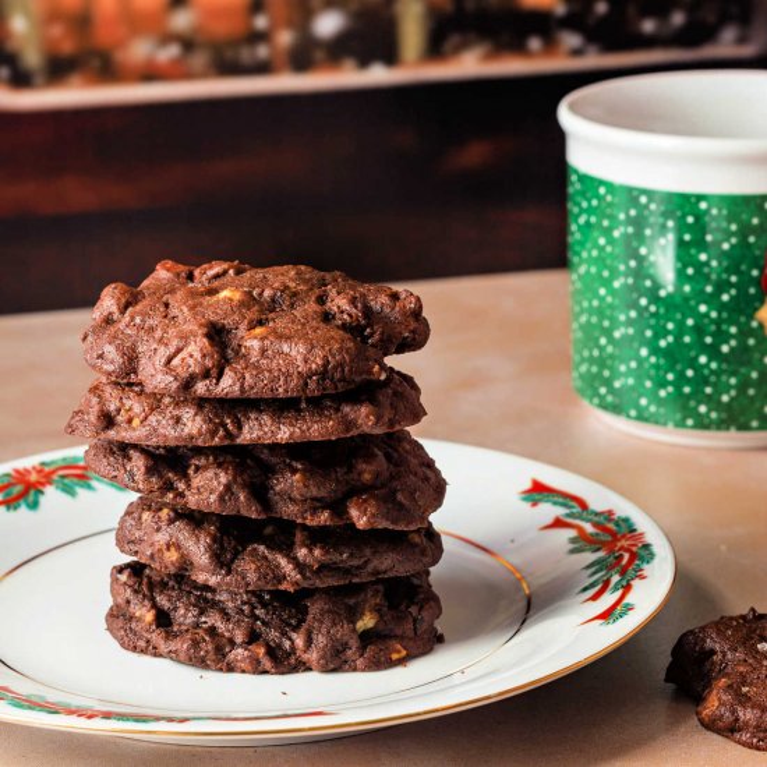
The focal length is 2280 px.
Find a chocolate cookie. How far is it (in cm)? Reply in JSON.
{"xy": [243, 416], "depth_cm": 50.9}
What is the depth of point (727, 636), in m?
0.54
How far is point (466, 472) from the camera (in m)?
0.64
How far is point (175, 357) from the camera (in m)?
0.51
